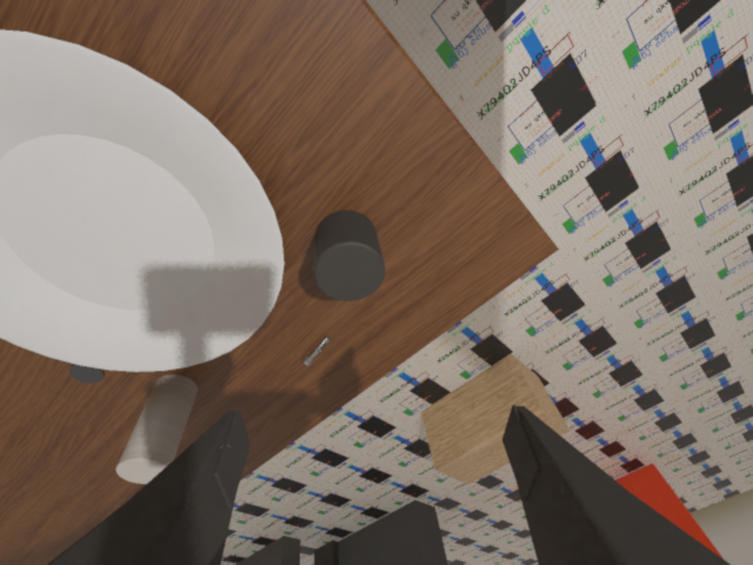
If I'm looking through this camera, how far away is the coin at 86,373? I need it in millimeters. 264 mm
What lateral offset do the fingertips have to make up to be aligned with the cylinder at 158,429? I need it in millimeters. 144 mm to the left
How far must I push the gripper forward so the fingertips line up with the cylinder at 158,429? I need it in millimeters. 84 mm
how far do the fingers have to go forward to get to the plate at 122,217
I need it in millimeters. 119 mm
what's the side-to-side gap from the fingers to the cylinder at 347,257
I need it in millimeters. 13 mm to the left
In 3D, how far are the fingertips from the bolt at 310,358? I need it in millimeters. 174 mm
